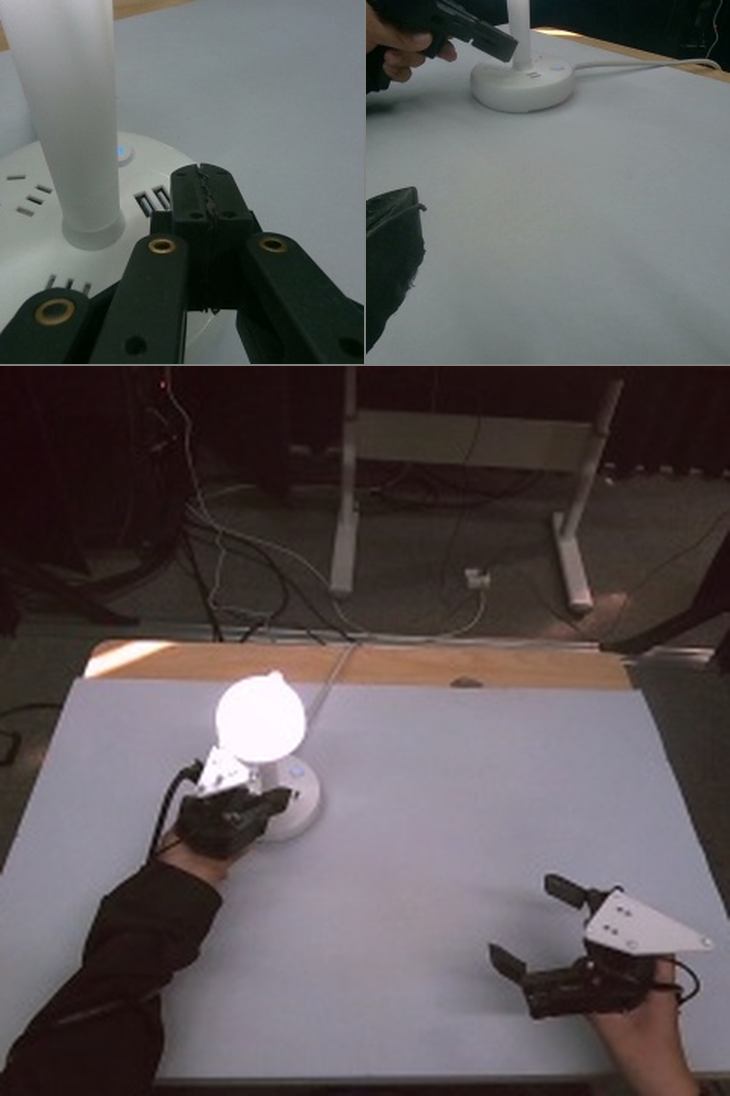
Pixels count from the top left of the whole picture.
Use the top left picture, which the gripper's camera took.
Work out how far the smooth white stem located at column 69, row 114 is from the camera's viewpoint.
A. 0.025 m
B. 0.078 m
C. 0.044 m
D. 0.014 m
B. 0.078 m
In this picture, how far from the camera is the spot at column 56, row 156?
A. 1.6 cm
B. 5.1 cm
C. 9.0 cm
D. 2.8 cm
C. 9.0 cm
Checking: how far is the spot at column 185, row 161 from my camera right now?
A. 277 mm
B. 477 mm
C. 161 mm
C. 161 mm
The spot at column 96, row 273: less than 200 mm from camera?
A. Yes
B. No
A. Yes
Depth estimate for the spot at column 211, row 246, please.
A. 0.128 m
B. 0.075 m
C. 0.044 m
B. 0.075 m
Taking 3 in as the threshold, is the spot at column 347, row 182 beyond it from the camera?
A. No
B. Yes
B. Yes
